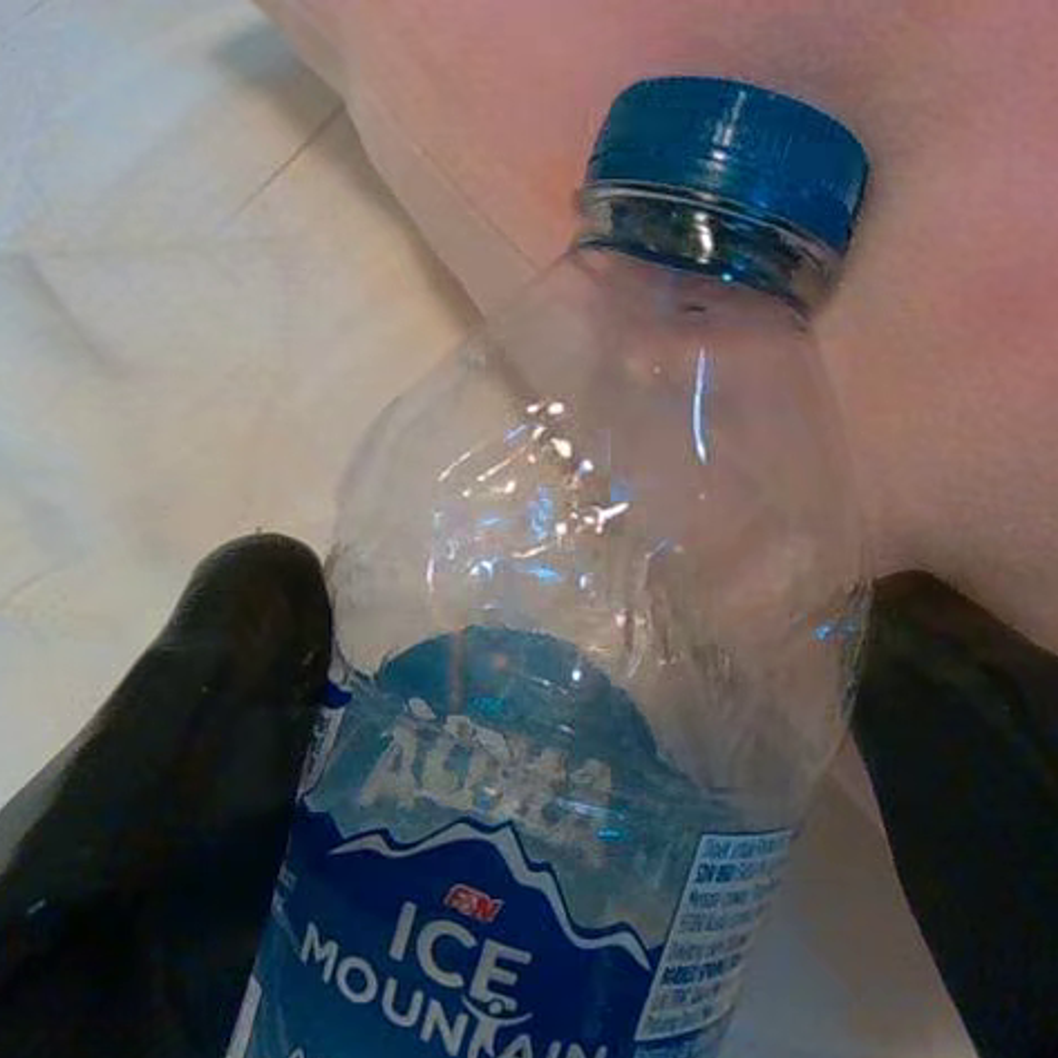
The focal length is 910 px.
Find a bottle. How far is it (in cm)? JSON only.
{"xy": [600, 571], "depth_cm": 8.5}
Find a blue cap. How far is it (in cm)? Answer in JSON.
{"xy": [739, 144], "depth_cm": 7.9}
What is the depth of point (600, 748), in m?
0.079
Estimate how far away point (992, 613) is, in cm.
8.5
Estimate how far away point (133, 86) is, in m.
0.268
